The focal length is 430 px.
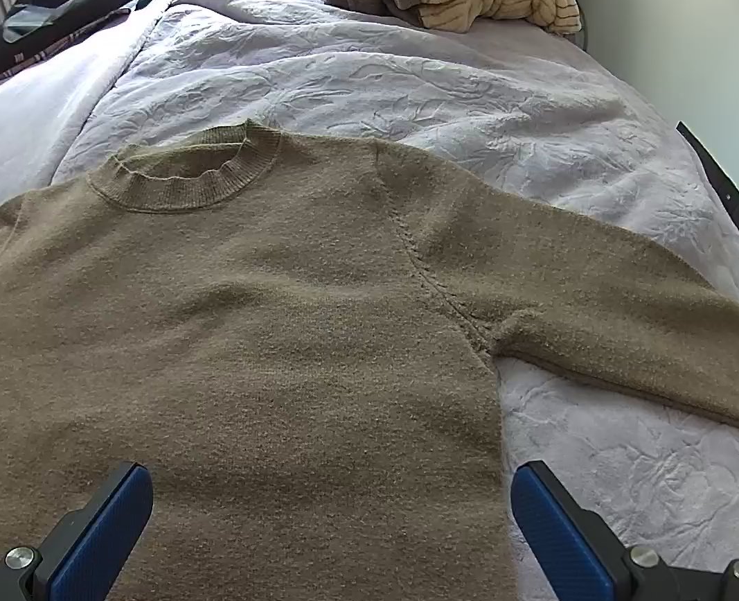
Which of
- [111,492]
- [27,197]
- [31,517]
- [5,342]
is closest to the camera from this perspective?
[111,492]

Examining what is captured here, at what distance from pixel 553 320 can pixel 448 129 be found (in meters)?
0.20

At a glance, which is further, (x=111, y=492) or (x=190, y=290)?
(x=190, y=290)

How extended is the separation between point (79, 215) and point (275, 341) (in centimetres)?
19.8

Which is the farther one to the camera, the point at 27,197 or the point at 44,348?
the point at 27,197

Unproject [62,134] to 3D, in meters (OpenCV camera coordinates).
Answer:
(-0.330, -0.196, 0.354)

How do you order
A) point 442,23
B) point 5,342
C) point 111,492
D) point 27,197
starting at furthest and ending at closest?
point 442,23
point 27,197
point 5,342
point 111,492

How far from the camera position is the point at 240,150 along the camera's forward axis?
1.051 feet

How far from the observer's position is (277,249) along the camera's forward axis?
276mm

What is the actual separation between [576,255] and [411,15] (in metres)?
0.46

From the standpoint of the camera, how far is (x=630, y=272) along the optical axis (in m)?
0.27

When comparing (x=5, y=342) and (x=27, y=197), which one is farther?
(x=27, y=197)

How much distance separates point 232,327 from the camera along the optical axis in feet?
0.78

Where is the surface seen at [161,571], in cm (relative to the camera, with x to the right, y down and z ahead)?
(-9.8, 12.8, 15.5)

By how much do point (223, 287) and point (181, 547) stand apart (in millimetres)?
156

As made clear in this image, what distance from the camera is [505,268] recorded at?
27.7 centimetres

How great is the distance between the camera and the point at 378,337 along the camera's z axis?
0.24 m

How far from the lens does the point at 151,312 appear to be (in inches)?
9.47

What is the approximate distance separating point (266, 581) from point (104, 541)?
117mm

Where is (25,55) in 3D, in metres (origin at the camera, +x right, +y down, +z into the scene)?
(-0.577, -0.456, 0.465)

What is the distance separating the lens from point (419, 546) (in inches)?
6.80

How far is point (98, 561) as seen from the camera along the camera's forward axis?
0.07 metres

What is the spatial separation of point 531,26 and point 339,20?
0.32 metres
